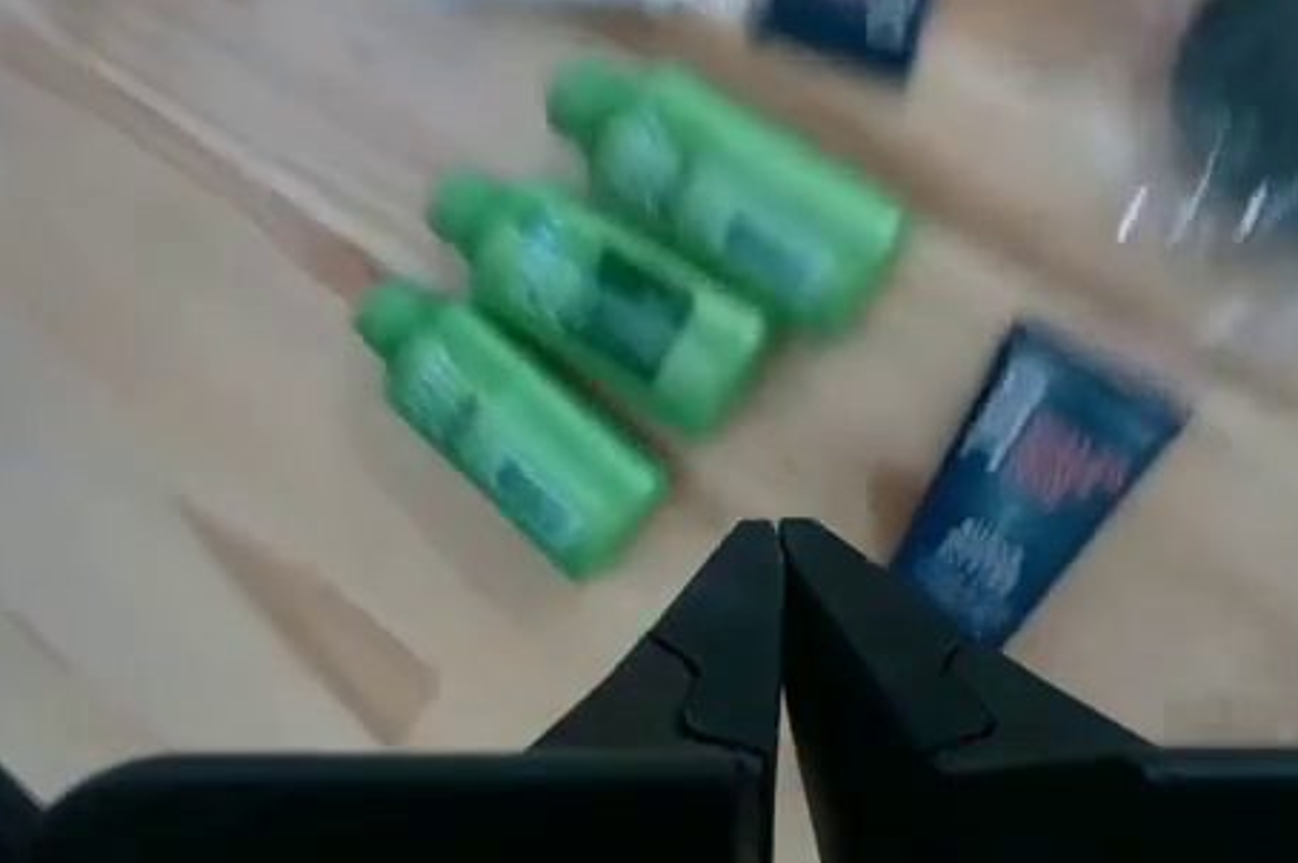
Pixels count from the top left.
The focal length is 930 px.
Which of the dark blue shave-butter tube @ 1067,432 or the green bottle @ 573,481 would a right-to-left scan of the image pass over second? the green bottle
Suppose someone rolled the green bottle @ 573,481 directly at the dark blue shave-butter tube. Would it head toward the right or left of the photo? right
